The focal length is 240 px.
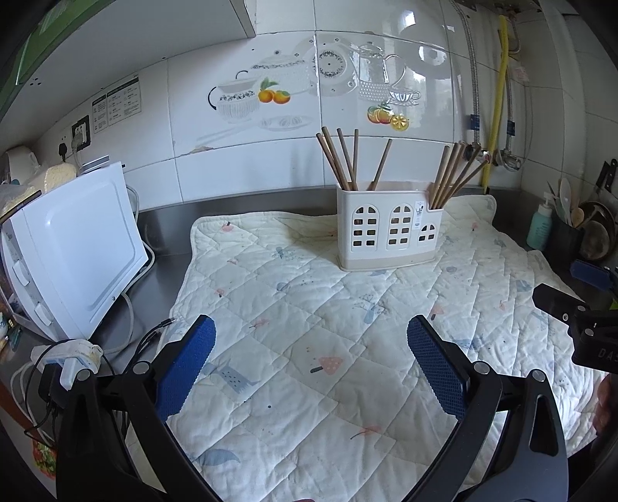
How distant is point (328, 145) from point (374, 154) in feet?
0.721

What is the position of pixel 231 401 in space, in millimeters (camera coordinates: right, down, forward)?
(-84, 161, 204)

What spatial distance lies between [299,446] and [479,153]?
64.2 centimetres

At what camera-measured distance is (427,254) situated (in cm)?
41.6

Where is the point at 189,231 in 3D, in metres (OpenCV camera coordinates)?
(-0.285, -0.043, 0.508)

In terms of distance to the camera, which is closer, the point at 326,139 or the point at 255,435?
the point at 255,435

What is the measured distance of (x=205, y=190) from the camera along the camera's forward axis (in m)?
0.489

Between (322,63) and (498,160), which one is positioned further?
(498,160)

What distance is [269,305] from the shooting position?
34.4 cm

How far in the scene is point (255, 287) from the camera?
38.3cm

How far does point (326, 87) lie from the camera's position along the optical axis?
40.7 cm

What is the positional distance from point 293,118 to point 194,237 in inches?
13.25

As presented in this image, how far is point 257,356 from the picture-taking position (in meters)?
0.260

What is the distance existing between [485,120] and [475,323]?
535 millimetres

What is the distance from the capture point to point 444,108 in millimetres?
432

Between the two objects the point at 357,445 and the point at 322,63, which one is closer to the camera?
the point at 357,445

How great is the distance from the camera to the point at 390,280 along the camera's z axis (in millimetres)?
382

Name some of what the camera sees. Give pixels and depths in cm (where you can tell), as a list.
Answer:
- quilted mat (309,348): 27.1 cm
- white utensil holder (388,228): 37.8 cm
- white appliance (73,247)
- power plug (73,363)
